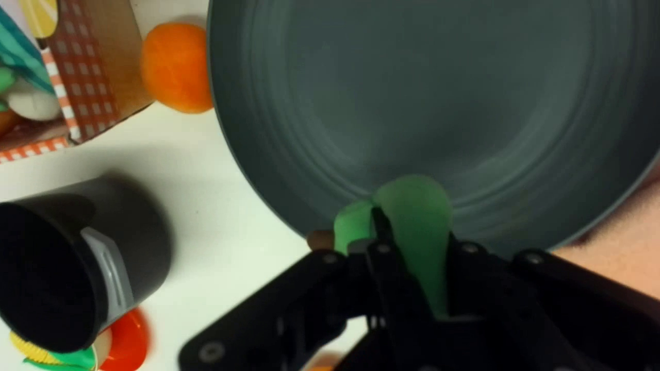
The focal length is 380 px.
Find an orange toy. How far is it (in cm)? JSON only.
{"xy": [172, 63], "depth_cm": 23.1}
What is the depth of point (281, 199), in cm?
25.5
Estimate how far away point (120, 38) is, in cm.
24.5
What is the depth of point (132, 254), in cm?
26.3
